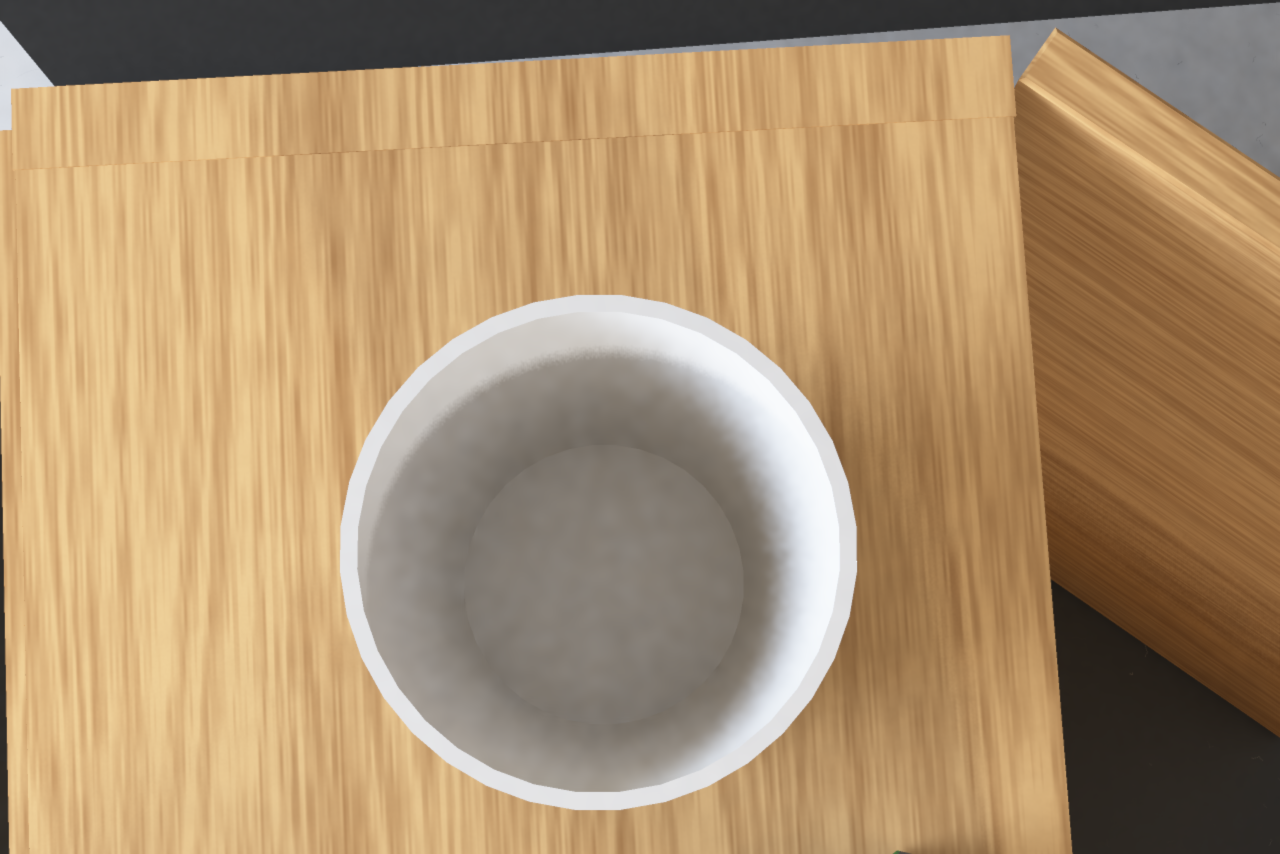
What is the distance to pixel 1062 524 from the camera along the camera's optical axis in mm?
903

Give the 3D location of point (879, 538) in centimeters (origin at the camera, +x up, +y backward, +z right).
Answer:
(-2.3, -50.8, 4.9)

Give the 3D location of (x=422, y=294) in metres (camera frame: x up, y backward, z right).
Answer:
(0.027, -0.515, -0.045)

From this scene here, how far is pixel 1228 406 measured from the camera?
63.8 cm

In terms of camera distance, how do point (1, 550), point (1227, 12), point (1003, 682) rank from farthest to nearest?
point (1227, 12), point (1, 550), point (1003, 682)

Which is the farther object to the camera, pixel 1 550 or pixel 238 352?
pixel 1 550

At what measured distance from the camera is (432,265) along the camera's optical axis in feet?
1.692

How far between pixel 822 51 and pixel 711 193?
3.8 centimetres

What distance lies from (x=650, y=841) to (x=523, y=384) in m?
0.101

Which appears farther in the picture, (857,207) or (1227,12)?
(1227,12)

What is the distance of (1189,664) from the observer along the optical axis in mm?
990

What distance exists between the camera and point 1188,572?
0.841m

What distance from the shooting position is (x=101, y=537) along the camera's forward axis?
508mm

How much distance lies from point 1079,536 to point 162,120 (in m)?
0.474

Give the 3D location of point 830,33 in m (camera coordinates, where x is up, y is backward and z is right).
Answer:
(0.275, -1.740, 0.133)

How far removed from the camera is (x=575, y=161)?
0.519 metres

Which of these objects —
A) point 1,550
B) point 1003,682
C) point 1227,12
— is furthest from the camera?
point 1227,12

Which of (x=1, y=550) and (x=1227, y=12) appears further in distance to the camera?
(x=1227, y=12)

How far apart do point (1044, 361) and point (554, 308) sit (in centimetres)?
30.8

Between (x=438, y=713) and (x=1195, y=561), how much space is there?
0.441 meters

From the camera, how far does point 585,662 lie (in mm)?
500

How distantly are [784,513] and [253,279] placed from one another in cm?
12.8

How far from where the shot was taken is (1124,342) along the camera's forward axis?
0.646m
